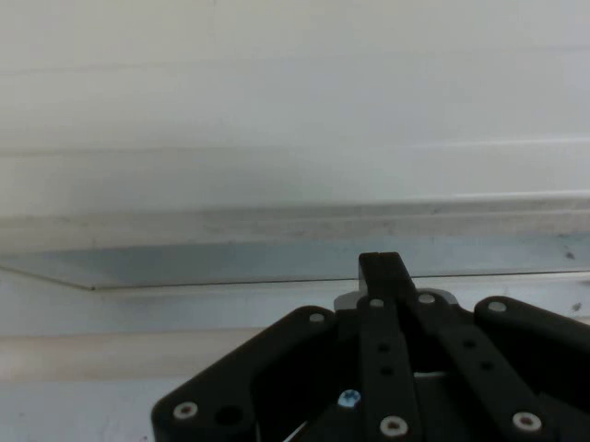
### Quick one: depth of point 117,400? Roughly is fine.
49 cm

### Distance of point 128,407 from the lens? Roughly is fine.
48 cm

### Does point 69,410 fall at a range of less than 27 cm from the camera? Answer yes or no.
no

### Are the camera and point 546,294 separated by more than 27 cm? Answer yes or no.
yes

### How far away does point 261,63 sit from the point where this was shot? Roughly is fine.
20 cm

